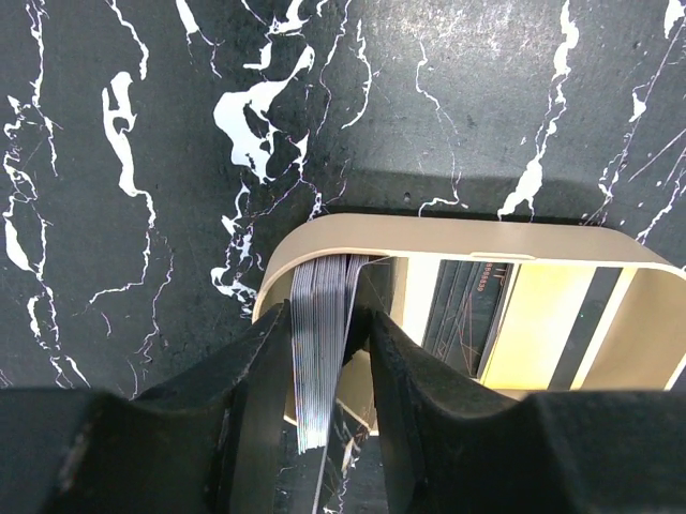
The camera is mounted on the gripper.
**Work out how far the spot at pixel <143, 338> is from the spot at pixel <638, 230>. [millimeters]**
Close to 259 mm.

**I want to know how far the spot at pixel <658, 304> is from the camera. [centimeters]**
About 19.1 cm from the camera.

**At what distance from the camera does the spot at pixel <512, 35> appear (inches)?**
Roughly 6.3 in.

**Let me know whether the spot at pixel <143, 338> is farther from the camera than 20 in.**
No.

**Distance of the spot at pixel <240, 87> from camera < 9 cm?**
No.

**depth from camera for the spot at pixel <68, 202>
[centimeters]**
I'd estimate 19.0 cm.

